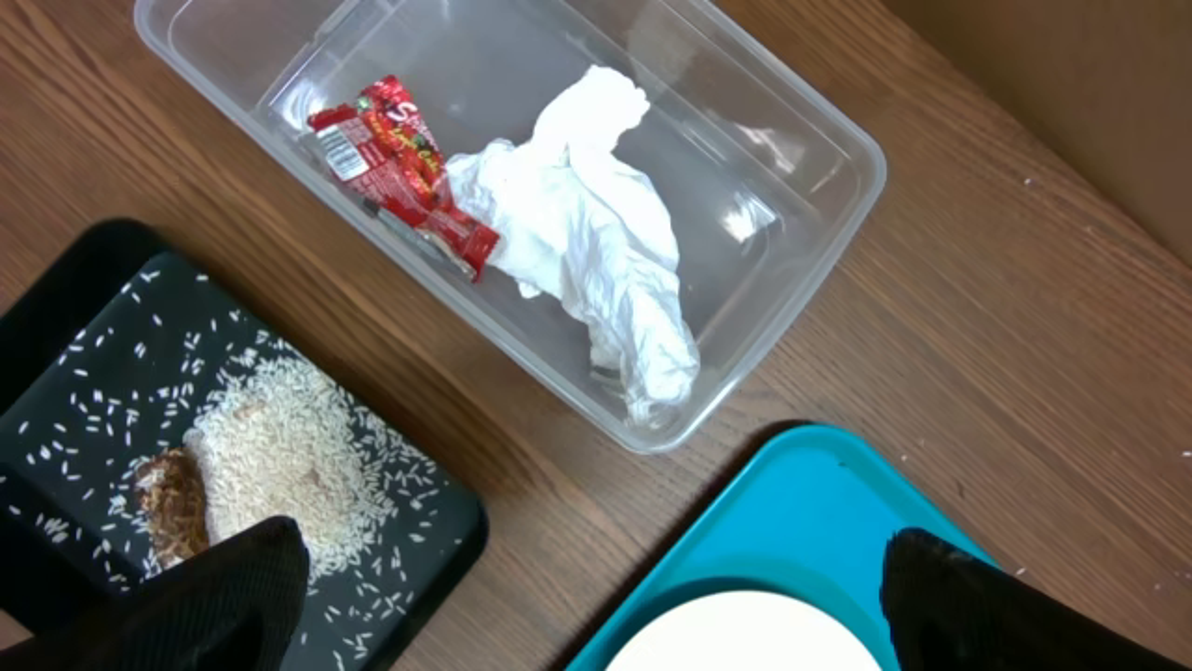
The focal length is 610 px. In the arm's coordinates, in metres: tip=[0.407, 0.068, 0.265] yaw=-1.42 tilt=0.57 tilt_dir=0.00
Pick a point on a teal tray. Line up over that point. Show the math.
Teal tray: at (788, 537)
Spot straight below the gripper: (550, 442)
Gap right in the image ≈ 0.147 m
Gap up in the image ≈ -0.057 m
Image right, in the arm's axes = (cos(yaw), sin(yaw)) = (cos(-1.42), sin(-1.42)) = (0.150, -0.989)
Image up, in the arm's axes = (-sin(yaw), cos(yaw)) = (0.989, 0.150)
Move = gap right × image right + gap up × image up = 0.147 × (0.150, -0.989) + (-0.057) × (0.989, 0.150) = (-0.034, -0.154) m
New position = tip + move = (0.407, 0.068) + (-0.034, -0.154) = (0.373, -0.086) m
Distance to move = √((-0.034)² + (-0.154)²) = 0.158 m
Already lined up (within 0.02 m)? 0.158 ≥ 0.02, so no
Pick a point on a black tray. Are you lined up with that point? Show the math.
Black tray: at (101, 319)
Spot straight below the gripper: (550, 442)
Gap right in the image ≈ -0.262 m
Gap up in the image ≈ 0.067 m
Image right, in the arm's axes = (cos(yaw), sin(yaw)) = (cos(-1.42), sin(-1.42)) = (0.150, -0.989)
Image up, in the arm's axes = (-sin(yaw), cos(yaw)) = (0.989, 0.150)
Move = gap right × image right + gap up × image up = -0.262 × (0.150, -0.989) + 0.067 × (0.989, 0.150) = (0.027, 0.269) m
New position = tip + move = (0.407, 0.068) + (0.027, 0.269) = (0.434, 0.337) m
Distance to move = √(0.027² + 0.269²) = 0.270 m
Lined up (within 0.02 m)? 0.270 ≥ 0.02, so no
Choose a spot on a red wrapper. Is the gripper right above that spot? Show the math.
Red wrapper: at (382, 155)
Spot straight below the gripper: (550, 442)
Gap right in the image ≈ -0.101 m
Gap up in the image ≈ 0.164 m
Image right, in the arm's axes = (cos(yaw), sin(yaw)) = (cos(-1.42), sin(-1.42)) = (0.150, -0.989)
Image up, in the arm's axes = (-sin(yaw), cos(yaw)) = (0.989, 0.150)
Move = gap right × image right + gap up × image up = -0.101 × (0.150, -0.989) + 0.164 × (0.989, 0.150) = (0.147, 0.124) m
New position = tip + move = (0.407, 0.068) + (0.147, 0.124) = (0.554, 0.192) m
Distance to move = √(0.147² + 0.124²) = 0.192 m
Lined up (within 0.02 m)? 0.192 ≥ 0.02, so no
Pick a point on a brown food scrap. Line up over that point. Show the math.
Brown food scrap: at (172, 496)
Spot straight below the gripper: (550, 442)
Gap right in the image ≈ -0.205 m
Gap up in the image ≈ -0.031 m
Image right, in the arm's axes = (cos(yaw), sin(yaw)) = (cos(-1.42), sin(-1.42)) = (0.150, -0.989)
Image up, in the arm's axes = (-sin(yaw), cos(yaw)) = (0.989, 0.150)
Move = gap right × image right + gap up × image up = -0.205 × (0.150, -0.989) + (-0.031) × (0.989, 0.150) = (-0.061, 0.198) m
New position = tip + move = (0.407, 0.068) + (-0.061, 0.198) = (0.346, 0.266) m
Distance to move = √((-0.061)² + 0.198²) = 0.207 m
Already lined up (within 0.02 m)? 0.207 ≥ 0.02, so no
